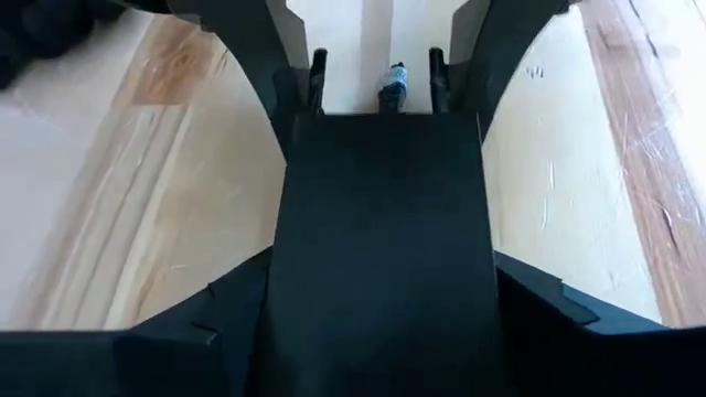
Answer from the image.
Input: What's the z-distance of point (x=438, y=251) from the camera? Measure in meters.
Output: 0.081 meters.
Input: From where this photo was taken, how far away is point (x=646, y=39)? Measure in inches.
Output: 6.1 inches.
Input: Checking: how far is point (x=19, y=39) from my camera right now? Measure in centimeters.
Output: 17.0 centimeters.
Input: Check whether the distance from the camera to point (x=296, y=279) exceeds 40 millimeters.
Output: Yes.
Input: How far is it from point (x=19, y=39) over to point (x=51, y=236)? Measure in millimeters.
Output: 102 millimeters.
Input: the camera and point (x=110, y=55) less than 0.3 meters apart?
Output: Yes.
